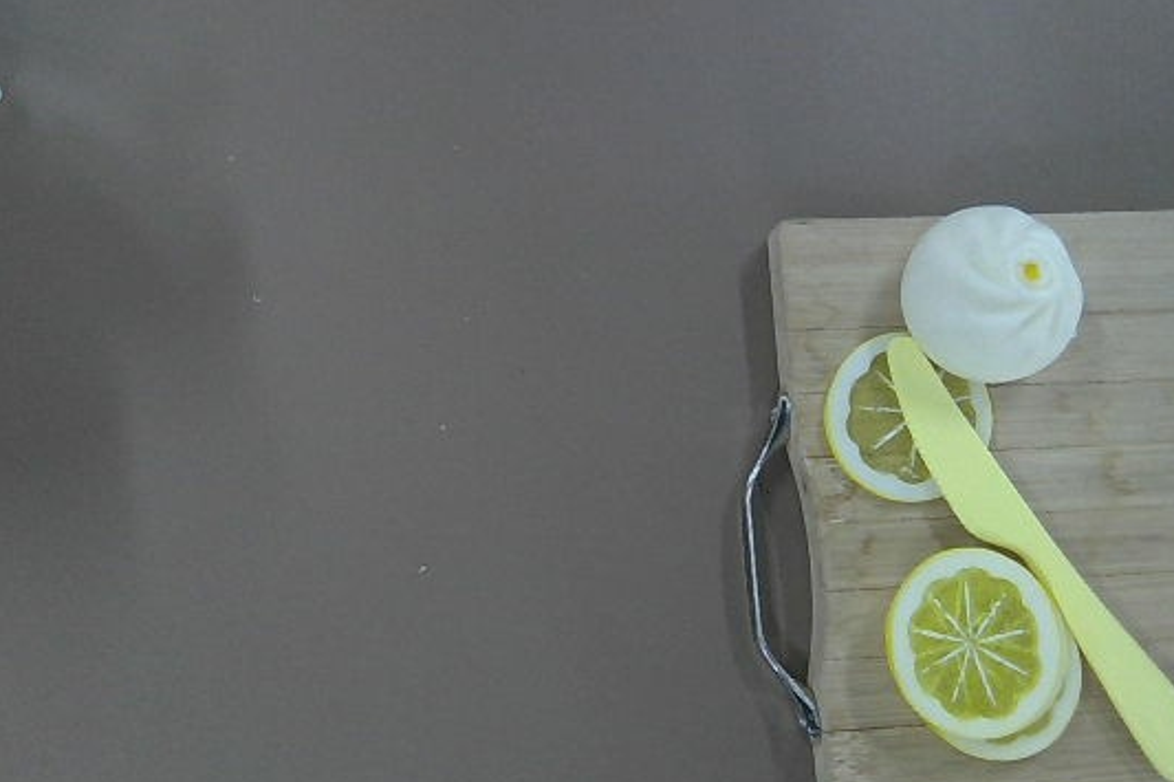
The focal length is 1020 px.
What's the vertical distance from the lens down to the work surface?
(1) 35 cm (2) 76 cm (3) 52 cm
(1)
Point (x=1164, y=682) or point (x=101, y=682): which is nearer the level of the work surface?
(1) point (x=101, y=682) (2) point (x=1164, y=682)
(1)
